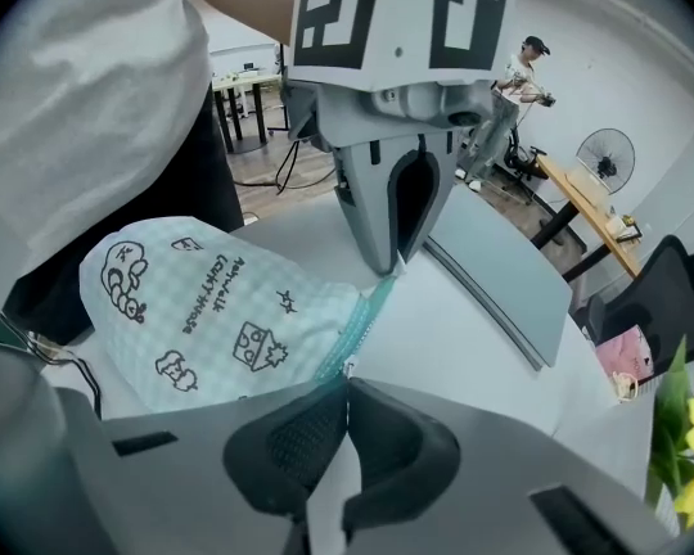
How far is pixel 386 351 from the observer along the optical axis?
13.0 centimetres

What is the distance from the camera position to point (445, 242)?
0.18 meters

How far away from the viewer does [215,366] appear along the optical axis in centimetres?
8.5

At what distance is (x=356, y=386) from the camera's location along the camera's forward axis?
101mm

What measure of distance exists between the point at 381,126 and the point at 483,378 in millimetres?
186

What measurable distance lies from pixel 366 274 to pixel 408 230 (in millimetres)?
50

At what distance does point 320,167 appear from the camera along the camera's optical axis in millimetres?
1672

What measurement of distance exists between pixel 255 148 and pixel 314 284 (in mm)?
2414

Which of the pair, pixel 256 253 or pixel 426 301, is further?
pixel 426 301

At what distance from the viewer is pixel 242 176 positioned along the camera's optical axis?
5.107 feet

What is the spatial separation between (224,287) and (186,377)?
5.2cm

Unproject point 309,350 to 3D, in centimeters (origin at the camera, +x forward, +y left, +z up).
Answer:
(10.4, 2.1, -4.1)

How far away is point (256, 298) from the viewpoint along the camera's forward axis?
0.10 metres

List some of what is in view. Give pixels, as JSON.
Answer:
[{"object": "person", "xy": [514, 86]}]

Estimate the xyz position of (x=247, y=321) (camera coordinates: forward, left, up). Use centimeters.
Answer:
(9.4, 5.2, -2.3)

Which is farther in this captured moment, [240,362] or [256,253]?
[256,253]

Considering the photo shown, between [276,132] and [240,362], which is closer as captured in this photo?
[240,362]

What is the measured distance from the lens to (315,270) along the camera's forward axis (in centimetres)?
16.1
